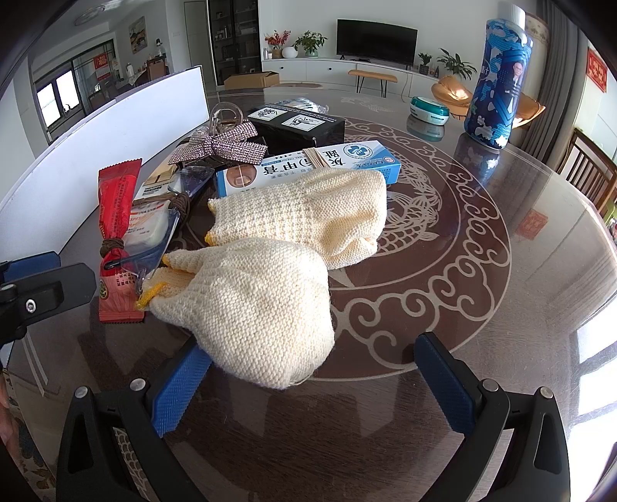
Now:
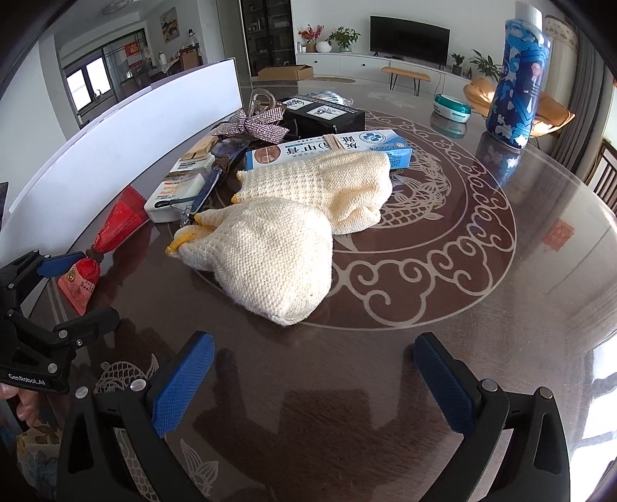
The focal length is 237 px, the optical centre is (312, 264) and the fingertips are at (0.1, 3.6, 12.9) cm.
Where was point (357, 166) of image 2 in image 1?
[351, 190]
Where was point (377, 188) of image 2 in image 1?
[375, 216]
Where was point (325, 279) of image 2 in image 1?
[328, 335]
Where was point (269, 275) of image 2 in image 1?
[266, 347]
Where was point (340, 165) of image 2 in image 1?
[331, 189]
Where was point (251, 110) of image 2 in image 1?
[213, 130]
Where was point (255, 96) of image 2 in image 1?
[218, 112]
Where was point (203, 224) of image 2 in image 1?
[173, 268]
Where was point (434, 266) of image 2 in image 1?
[436, 295]
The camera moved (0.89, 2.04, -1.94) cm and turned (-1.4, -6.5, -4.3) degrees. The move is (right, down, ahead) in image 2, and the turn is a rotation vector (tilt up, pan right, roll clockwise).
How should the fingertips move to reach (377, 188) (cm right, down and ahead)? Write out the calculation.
Match in image 1: (375, 216)
Lens distortion: small
Without the rotation = (375, 216) rotated by (1.4, 6.5, 4.3) degrees = (409, 214)
Disparity in x = 409 - 377 = 32 px
Pixels from centre = 409 - 312 = 97 px
Depth = (focal length · move right - pixels from centre · move ahead) / disparity = (237 · 0.89 - 97 · (-1.94)) / 32 = (210.93 - (-188.18)) / 32 = 399.11 / 32 = 12.5 cm
Right of the camera ≈ 3.6 cm
Down from the camera ≈ -4.3 cm
From the fingertips = (right, down, depth) - fingertips = (3.6, -4.3, 12.5) - (0.1, 3.6, 12.9) = (3.5, -7.9, -0.4) cm
Between the fingers? no
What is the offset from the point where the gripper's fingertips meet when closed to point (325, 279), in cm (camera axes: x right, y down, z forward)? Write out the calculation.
Match in image 1: (328, 335)
Lens distortion: small
Without the rotation = (328, 335) rotated by (1.4, 6.5, 4.3) degrees = (350, 332)
Disparity in y = 332 - 279 = 53 px
Pixels from centre = 332 - 264 = 68 px
Depth = (focal length · move down - pixels from centre · move ahead) / disparity = (237 · 2.04 - 68 · (-1.94)) / 53 = (483.48 - (-131.92)) / 53 = 615.4 / 53 = 11.6 cm
Right of the camera = (x - centre x) · depth / focal length = (325 - 312) · 11.6 / 237 = 0.6 cm
Down from the camera = (y - centre y) · depth / focal length = (279 - 264) · 11.6 / 237 = 0.7 cm
From the fingertips = (right, down, depth) - fingertips = (0.6, 0.7, 11.6) - (0.1, 3.6, 12.9) = (0.5, -2.9, -1.3) cm
Between the fingers? no
